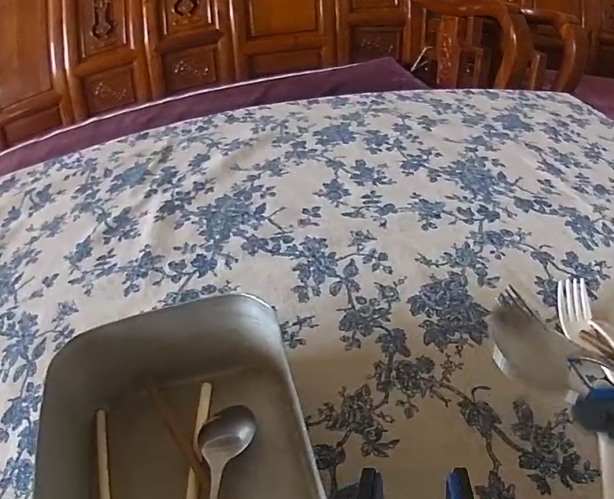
> Give me the depth of the point at (499, 247).
A. 0.351 meters
B. 0.222 meters
C. 0.141 meters
A
> Quick one: how much further out is the point at (140, 38) than the point at (37, 465)?
A. 0.572 meters
B. 0.978 meters
B
> Are the camera and the point at (591, 23) separated by more than 0.55 meters?
A. No
B. Yes
B
> how far away is the point at (42, 282) from the camera in this shot
A. 0.378 meters
B. 3.848 meters
C. 0.819 meters
D. 1.775 meters
A
> What's the camera's distance to the point at (1, 291)?
A. 0.765 meters
B. 0.379 meters
B
